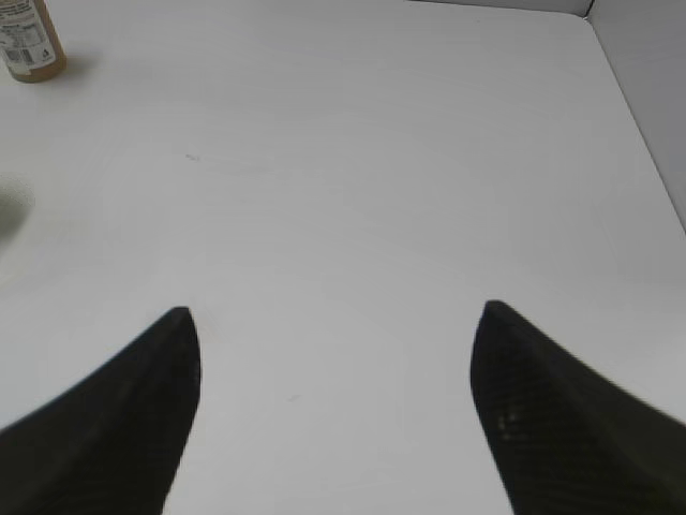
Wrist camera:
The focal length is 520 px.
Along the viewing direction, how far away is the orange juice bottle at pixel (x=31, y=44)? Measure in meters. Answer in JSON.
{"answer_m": 0.456}
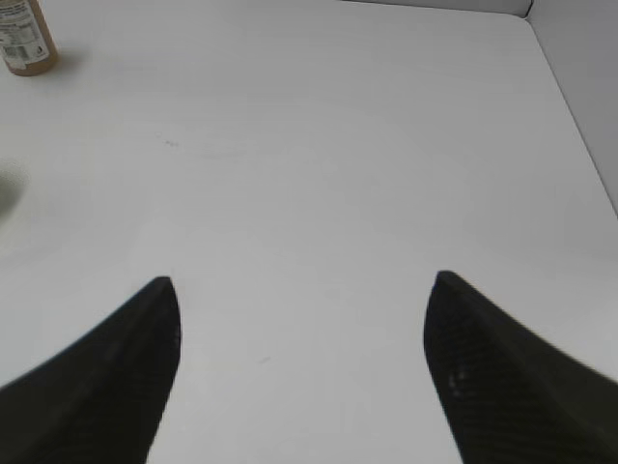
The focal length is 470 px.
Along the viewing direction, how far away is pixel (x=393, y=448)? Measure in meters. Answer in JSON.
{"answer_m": 0.293}
